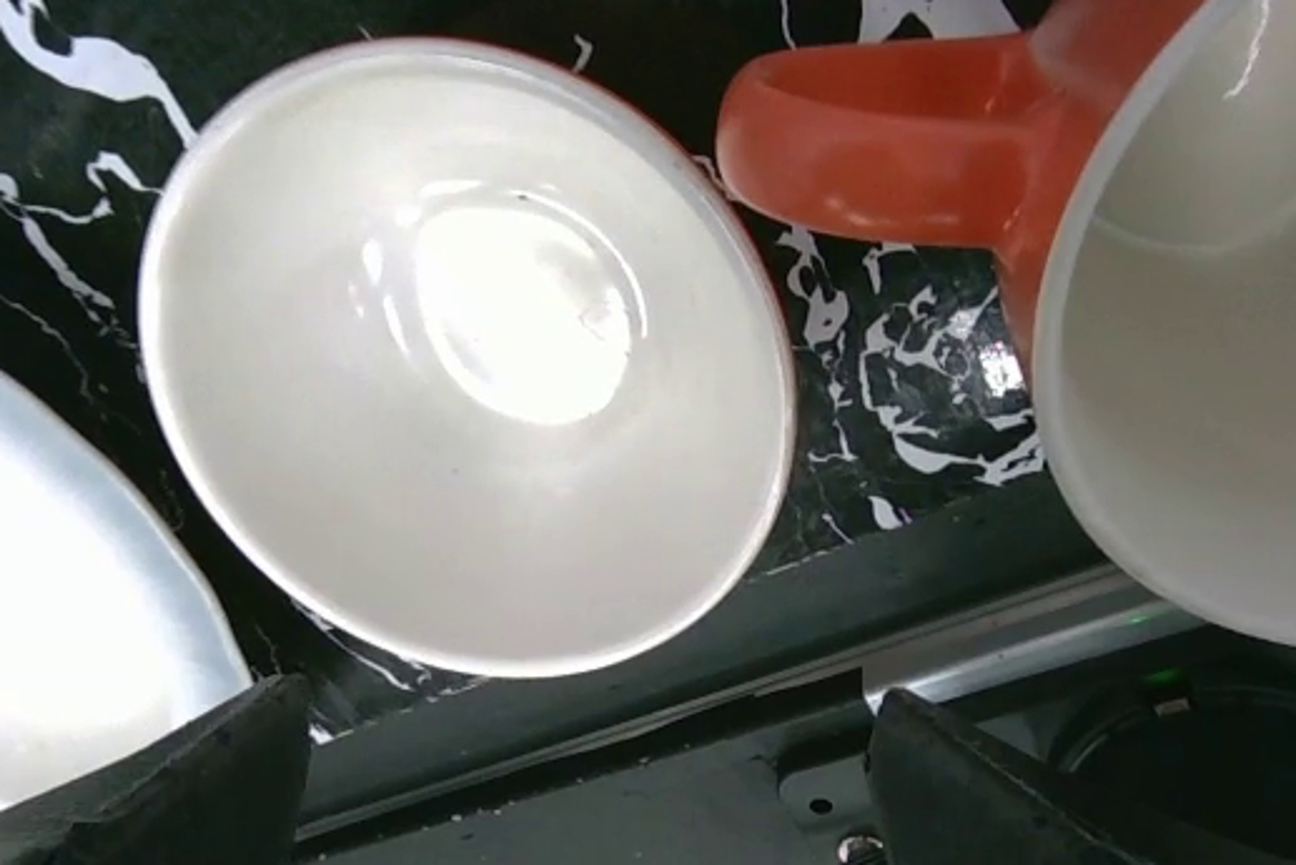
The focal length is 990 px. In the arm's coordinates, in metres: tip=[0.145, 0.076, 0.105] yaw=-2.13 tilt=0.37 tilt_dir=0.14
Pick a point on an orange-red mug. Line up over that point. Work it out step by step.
Orange-red mug: pixel (1209, 297)
Going straight down, the gripper lands at: (648, 528)
Gap right in the image: about 0.091 m
Gap up in the image: about 0.047 m
Image right, in the arm's axes = (cos(yaw), sin(yaw)) = (cos(-2.13), sin(-2.13)) = (-0.531, -0.848)
Image up, in the arm's axes = (-sin(yaw), cos(yaw)) = (0.848, -0.531)
Move = gap right * image right + gap up * image up = 0.091 * (-0.531, -0.848) + 0.047 * (0.848, -0.531) = (-0.008, -0.102) m
Goal = tip + move = (0.145, 0.076) + (-0.008, -0.102) = (0.137, -0.026) m
Length of the move = sqrt((-0.008)^2 + (-0.102)^2) = 0.102 m
Already lined up (within 0.02 m)? 0.102 >= 0.02, so no
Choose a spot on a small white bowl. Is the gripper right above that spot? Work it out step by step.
Small white bowl: pixel (470, 344)
Going straight down, the gripper lands at: (648, 528)
Gap right in the image: about -0.045 m
Gap up in the image: about 0.024 m
Image right, in the arm's axes = (cos(yaw), sin(yaw)) = (cos(-2.13), sin(-2.13)) = (-0.531, -0.848)
Image up, in the arm's axes = (-sin(yaw), cos(yaw)) = (0.848, -0.531)
Move = gap right * image right + gap up * image up = -0.045 * (-0.531, -0.848) + 0.024 * (0.848, -0.531) = (0.044, 0.025) m
Goal = tip + move = (0.145, 0.076) + (0.044, 0.025) = (0.189, 0.101) m
Length of the move = sqrt(0.044^2 + 0.025^2) = 0.051 m
Lined up (within 0.02 m)? 0.051 >= 0.02, so no
